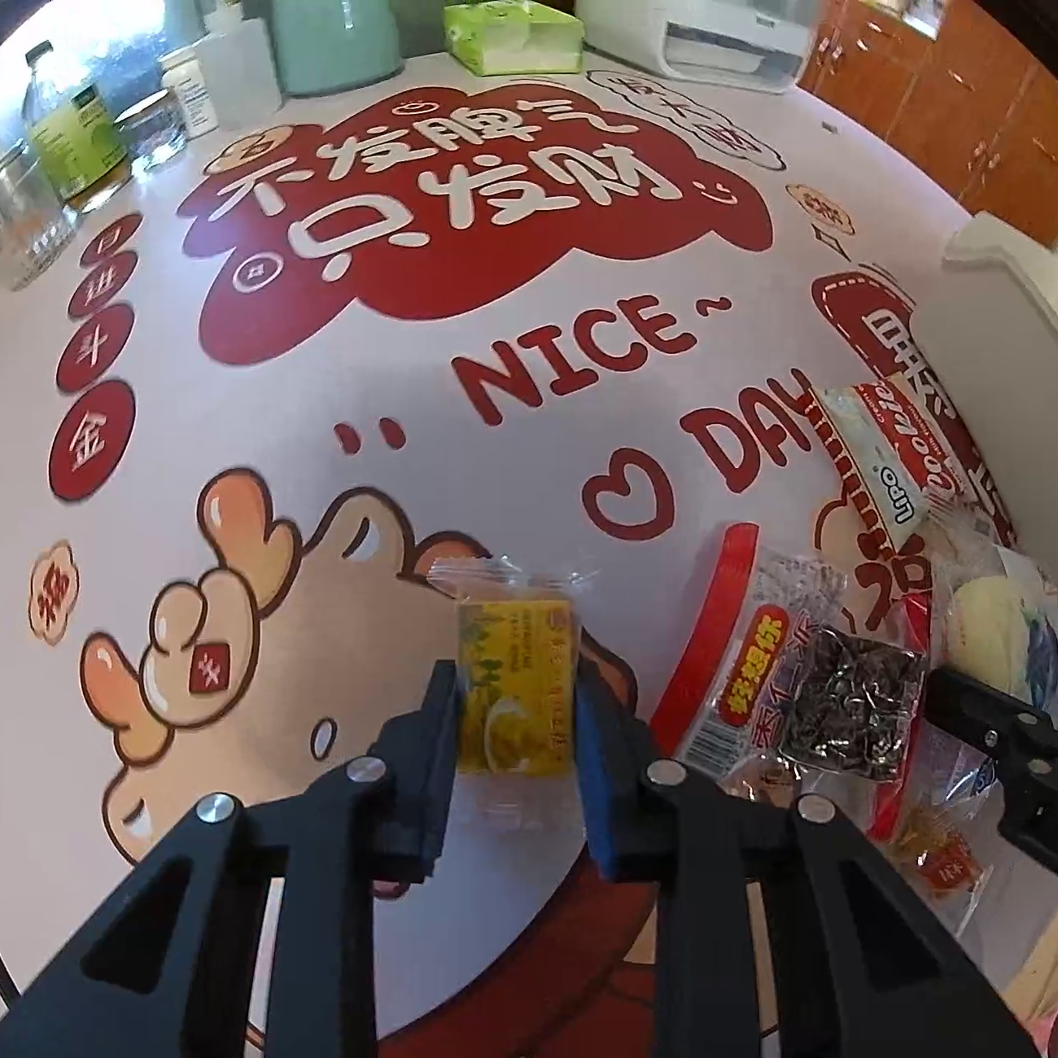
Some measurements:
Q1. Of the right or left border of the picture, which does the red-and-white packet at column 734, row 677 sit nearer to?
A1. right

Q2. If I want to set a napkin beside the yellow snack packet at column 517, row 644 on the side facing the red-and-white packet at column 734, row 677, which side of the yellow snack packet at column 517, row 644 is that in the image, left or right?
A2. right

